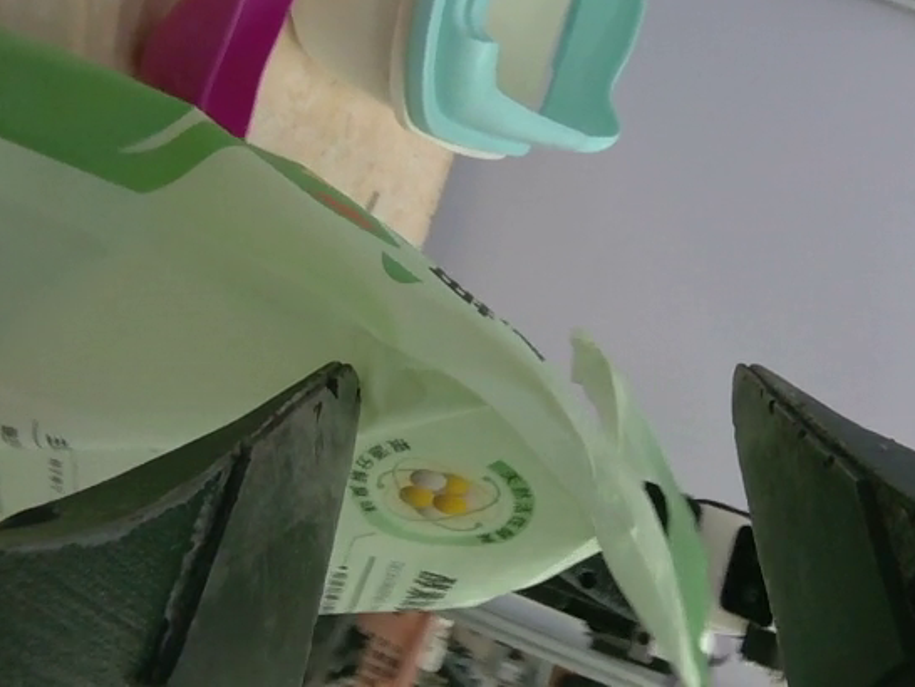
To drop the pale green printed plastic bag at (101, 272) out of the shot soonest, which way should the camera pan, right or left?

Right

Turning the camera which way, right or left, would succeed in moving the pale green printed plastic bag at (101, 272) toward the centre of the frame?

Left

